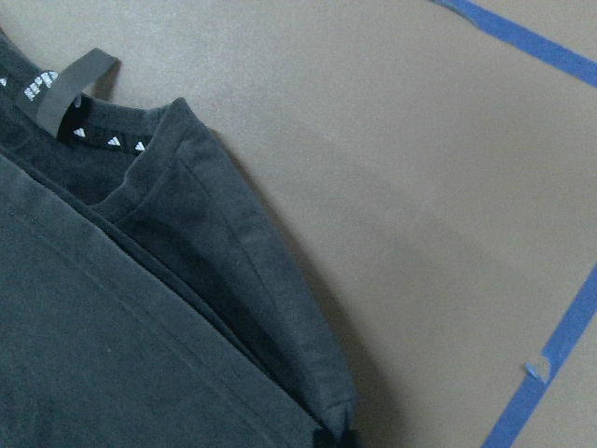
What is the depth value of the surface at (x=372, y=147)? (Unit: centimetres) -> 21 centimetres.
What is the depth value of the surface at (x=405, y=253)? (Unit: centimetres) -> 20 centimetres.
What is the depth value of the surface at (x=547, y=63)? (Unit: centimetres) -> 20 centimetres.
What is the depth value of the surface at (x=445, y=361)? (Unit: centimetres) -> 20 centimetres.
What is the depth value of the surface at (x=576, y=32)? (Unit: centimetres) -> 20 centimetres.
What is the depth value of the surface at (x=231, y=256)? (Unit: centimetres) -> 21 centimetres.
